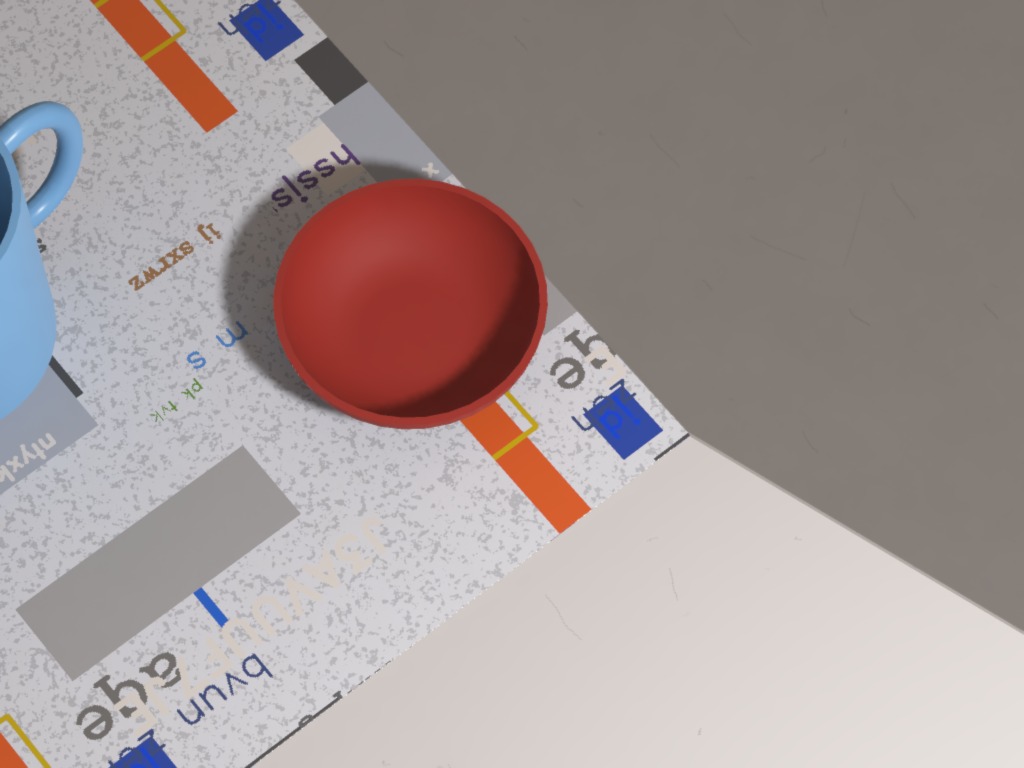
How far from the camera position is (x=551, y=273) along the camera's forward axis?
7.575 ft

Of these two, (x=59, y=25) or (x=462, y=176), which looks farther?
(x=462, y=176)

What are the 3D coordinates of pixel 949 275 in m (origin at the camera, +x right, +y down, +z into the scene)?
(0.307, -0.076, 2.310)

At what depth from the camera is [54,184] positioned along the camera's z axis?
1243 mm

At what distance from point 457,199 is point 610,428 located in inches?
4.12

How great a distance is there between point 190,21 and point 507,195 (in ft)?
3.378

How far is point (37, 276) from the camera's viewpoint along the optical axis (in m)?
1.204

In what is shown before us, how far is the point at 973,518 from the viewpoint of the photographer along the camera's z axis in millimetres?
2233

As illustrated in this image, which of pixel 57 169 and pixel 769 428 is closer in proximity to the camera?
pixel 57 169

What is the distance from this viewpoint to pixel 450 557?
3.994 ft

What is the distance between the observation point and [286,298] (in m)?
1.235

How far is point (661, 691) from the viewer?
119.6 centimetres

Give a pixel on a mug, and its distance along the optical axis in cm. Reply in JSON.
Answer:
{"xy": [21, 252], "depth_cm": 117.1}

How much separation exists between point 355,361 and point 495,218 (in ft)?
0.248

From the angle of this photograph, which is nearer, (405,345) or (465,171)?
(405,345)

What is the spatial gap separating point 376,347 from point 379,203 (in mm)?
55

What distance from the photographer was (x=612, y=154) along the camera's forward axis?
2.349 metres

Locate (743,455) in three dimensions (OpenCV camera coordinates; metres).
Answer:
(0.158, 0.049, 2.251)
